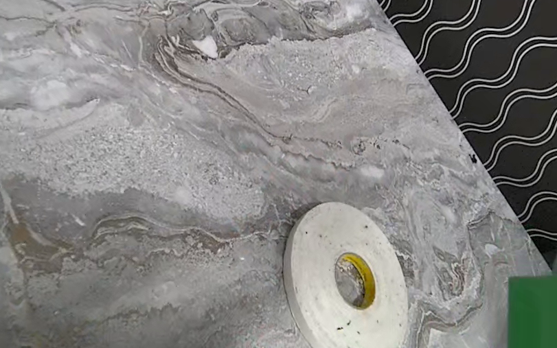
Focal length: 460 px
Checking: how far is the spot at pixel (376, 198) from my camera right now?

It's 41.7 cm away.

Checking: how far is the spot at pixel (429, 60) from my camera right now?

It's 62.5 cm away.

Checking: how far is the spot at pixel (172, 251) from my camera right now?

It's 27.6 cm away.

Checking: how far is the spot at pixel (224, 35) from my camera right now?

It's 38.7 cm away.

Checking: how far is the spot at pixel (71, 314) from my camera right now?

It's 22.8 cm away.

